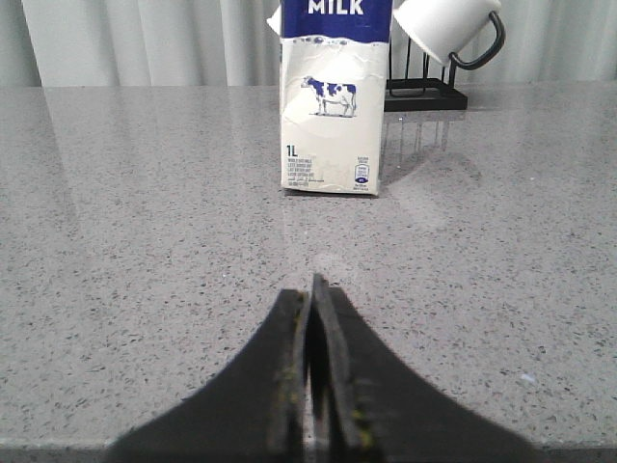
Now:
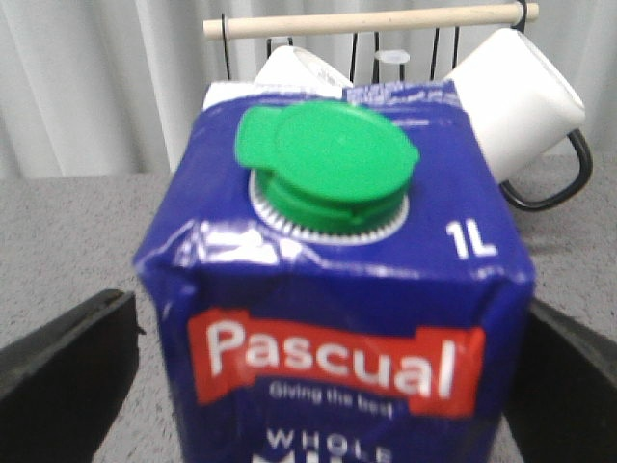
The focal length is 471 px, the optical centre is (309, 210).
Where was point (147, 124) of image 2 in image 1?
[213, 55]
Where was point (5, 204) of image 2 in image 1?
[116, 97]
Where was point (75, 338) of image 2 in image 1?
on the gripper
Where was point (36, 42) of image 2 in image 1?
out of view
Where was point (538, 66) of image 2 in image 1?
out of view
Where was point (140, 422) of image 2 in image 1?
[227, 153]
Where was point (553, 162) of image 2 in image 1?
[505, 85]
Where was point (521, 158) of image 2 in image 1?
[459, 31]
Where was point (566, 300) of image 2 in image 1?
[490, 125]
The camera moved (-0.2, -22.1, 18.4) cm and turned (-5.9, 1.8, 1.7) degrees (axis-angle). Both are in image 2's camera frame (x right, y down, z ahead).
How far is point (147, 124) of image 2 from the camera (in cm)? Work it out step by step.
In image 1: (213, 55)
Lens distortion: small
Corrected for the turn = (213, 55) rotated by (5.9, -1.8, -1.7) degrees = (188, 1)
Disparity in y = 1 - 124 = -123 px
Pixels from centre = 1 - 210 = -209 px
Depth = (focal length * move down - pixels from centre * move ahead) / disparity = (471 * (-22.1) - (-209) * 18.4) / (-123) = (-10409.1 - (-3845.6)) / (-123) = -6563.5 / (-123) = 53.4 cm
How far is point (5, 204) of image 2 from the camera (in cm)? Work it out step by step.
In image 1: (116, 97)
Lens distortion: small
Corrected for the turn = (116, 97) rotated by (5.9, -1.8, -1.7) degrees = (88, 49)
Disparity in y = 49 - 204 = -155 px
Pixels from centre = 49 - 210 = -161 px
Depth = (focal length * move down - pixels from centre * move ahead) / disparity = (471 * (-22.1) - (-161) * 18.4) / (-155) = (-10409.1 - (-2962.4)) / (-155) = -7446.7 / (-155) = 48.0 cm
